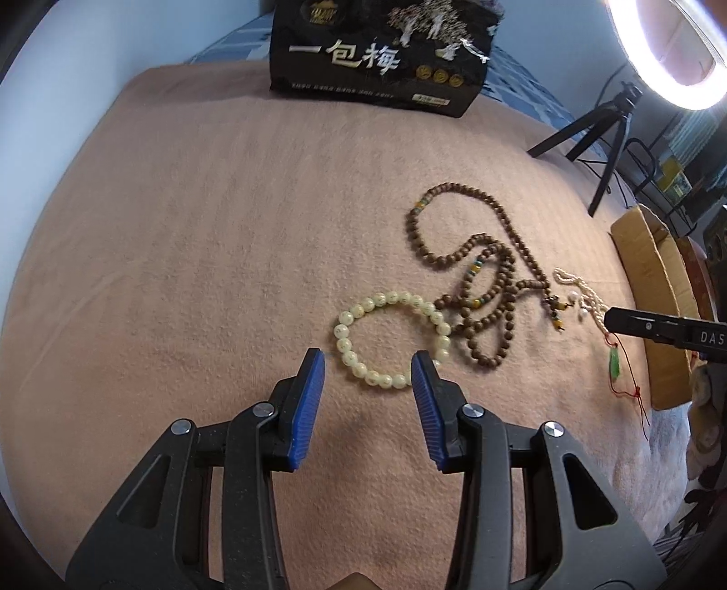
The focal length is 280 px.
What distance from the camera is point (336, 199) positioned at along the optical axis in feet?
0.621

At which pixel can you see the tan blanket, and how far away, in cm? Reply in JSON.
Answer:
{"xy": [205, 227], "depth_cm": 15.9}

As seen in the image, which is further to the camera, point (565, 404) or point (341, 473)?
point (565, 404)

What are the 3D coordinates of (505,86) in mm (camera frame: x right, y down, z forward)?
(340, -488, 484)

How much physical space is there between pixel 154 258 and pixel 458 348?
0.656 ft

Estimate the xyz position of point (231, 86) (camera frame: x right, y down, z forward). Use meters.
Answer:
(-0.156, -0.236, 0.238)

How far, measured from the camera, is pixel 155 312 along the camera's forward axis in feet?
0.425

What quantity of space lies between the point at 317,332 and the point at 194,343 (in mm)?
70

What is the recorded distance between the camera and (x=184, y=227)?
156 mm

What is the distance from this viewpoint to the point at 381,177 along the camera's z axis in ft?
0.683

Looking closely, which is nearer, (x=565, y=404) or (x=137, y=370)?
(x=137, y=370)

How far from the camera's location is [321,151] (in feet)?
0.687

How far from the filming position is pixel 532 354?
0.167 metres

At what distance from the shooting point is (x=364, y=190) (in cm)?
19.9

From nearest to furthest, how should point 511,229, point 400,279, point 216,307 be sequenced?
point 216,307 < point 400,279 < point 511,229

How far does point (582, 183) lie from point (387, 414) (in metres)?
0.436

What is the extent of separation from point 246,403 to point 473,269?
6.31 inches

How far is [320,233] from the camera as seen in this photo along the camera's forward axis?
6.87 inches
